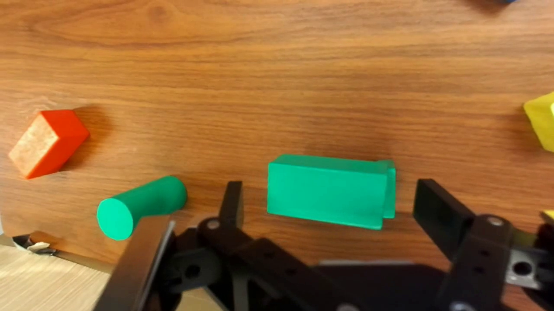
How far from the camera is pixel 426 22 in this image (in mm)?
202

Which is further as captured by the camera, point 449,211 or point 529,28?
point 529,28

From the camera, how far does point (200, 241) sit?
0.110m

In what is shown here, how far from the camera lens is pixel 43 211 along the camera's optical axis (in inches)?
13.18

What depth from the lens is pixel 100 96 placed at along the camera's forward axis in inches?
11.37

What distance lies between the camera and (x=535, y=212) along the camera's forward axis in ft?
0.682

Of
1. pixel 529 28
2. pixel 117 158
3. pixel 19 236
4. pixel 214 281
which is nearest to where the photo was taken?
pixel 214 281

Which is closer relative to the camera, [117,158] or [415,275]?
[415,275]

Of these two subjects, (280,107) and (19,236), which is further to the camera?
(19,236)

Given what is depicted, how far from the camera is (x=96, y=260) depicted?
32.4 centimetres

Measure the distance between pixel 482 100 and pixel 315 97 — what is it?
0.107 meters

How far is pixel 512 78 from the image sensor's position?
0.195m

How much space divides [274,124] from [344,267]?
6.39 inches

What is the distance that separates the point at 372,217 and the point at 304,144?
90 mm

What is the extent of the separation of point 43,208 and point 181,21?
0.818 ft

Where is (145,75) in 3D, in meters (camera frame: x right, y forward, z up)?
(-0.112, 0.270, 0.069)

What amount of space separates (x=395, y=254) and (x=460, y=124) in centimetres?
10.5

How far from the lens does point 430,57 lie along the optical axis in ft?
0.676

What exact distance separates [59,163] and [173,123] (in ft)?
0.415

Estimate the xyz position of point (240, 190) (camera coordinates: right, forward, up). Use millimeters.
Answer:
(-16, 141, -15)

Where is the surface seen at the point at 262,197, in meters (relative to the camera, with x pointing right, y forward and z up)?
(-0.012, 0.260, -0.034)

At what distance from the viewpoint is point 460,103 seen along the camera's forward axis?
0.206 meters

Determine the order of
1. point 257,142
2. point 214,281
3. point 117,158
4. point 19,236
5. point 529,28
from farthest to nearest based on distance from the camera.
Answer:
point 19,236
point 117,158
point 257,142
point 529,28
point 214,281
